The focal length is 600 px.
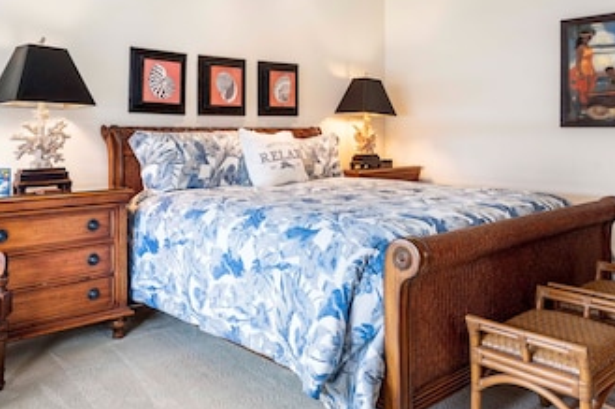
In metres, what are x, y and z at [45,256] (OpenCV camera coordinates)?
(-1.37, 0.27, 3.09)

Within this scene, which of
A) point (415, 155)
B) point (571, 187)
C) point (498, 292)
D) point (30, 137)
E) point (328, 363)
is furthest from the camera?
point (415, 155)

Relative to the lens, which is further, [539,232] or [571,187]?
[571,187]

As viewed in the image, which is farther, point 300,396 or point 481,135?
point 481,135

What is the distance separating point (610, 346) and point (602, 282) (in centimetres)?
85

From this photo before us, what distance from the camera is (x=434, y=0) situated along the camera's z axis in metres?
5.42

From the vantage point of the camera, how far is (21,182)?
10.1 ft

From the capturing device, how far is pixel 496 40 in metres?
5.06

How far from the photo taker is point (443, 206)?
2819 millimetres

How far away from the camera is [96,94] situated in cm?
381

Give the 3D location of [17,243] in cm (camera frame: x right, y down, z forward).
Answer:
(-147, 19, 298)

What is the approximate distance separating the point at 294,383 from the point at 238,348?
1.86 ft

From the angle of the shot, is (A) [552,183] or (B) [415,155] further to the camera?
(B) [415,155]

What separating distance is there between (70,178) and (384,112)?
110 inches

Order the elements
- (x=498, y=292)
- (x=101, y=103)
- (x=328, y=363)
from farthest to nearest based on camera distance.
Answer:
(x=101, y=103)
(x=498, y=292)
(x=328, y=363)

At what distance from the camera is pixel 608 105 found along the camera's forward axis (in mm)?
4493

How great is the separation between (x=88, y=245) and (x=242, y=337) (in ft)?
3.59

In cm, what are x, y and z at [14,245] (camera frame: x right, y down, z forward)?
(-148, 20, 297)

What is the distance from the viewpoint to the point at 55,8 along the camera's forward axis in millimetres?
3566

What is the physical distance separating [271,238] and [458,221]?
787 mm

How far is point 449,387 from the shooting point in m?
2.40

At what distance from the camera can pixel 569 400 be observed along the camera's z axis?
2.87 meters

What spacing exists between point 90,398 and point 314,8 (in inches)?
145
